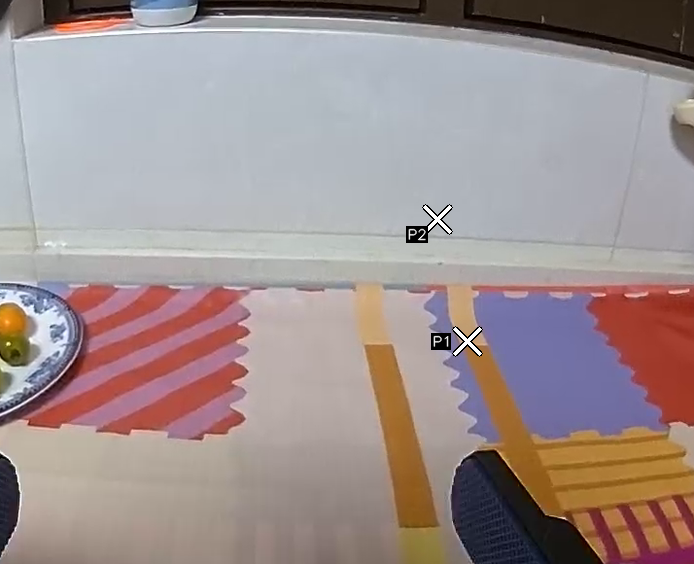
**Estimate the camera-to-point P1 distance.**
I'd say 52.3 cm.

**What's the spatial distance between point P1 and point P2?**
I get 11.8 cm.

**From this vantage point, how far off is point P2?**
Estimated at 55.8 cm.

